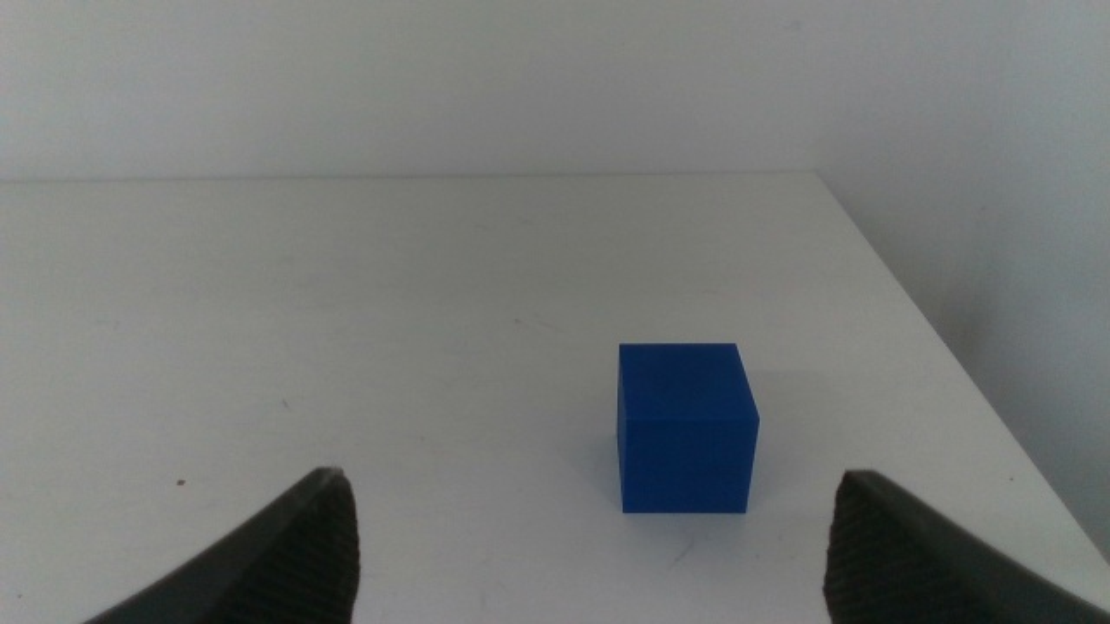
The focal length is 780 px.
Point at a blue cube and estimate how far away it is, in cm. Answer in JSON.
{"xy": [689, 427], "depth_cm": 29.5}
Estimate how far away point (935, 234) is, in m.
0.66
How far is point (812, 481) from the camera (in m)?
0.34
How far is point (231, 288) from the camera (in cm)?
48.9
